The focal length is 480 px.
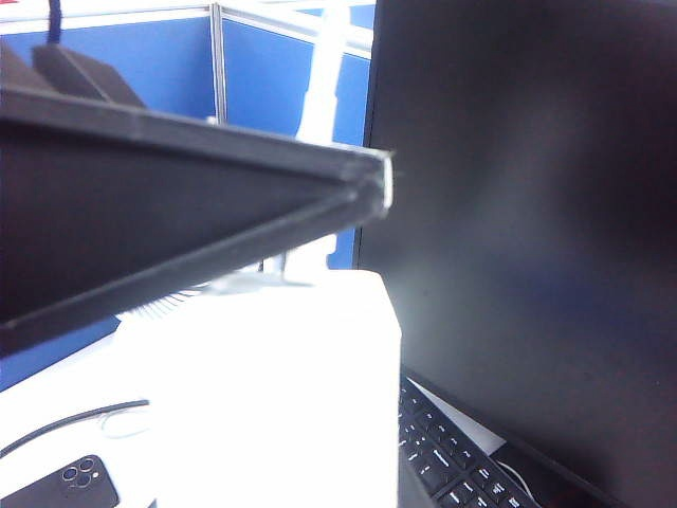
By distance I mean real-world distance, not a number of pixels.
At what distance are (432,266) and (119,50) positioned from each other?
0.463 metres

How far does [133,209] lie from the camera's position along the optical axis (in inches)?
3.14

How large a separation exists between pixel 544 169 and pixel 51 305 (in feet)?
0.963

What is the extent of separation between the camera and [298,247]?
8.3 cm

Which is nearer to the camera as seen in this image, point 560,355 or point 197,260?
point 197,260

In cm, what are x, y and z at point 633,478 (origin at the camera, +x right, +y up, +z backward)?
(22.0, -17.3, -36.7)

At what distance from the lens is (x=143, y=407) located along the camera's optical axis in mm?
644

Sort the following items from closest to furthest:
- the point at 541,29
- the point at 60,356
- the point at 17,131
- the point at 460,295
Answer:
the point at 17,131 → the point at 541,29 → the point at 460,295 → the point at 60,356

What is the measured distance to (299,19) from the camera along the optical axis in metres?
0.585

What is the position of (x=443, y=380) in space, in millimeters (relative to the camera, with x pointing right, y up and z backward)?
(95, -122, -460)

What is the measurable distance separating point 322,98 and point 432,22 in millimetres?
266

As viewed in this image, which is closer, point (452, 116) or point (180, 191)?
point (180, 191)

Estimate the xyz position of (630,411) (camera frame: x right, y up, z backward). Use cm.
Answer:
(20.3, -11.3, -34.3)

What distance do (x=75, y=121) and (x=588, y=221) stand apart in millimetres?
302

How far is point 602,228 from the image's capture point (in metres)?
0.300

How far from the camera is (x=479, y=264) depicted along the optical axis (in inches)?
14.62

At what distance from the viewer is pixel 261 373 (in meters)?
0.075

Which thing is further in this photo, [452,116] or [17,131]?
[452,116]

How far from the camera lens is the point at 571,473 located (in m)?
0.406

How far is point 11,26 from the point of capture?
0.471 meters

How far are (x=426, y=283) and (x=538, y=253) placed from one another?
106 millimetres

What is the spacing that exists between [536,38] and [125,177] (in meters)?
0.270

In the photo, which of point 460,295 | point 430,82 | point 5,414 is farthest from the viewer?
point 5,414
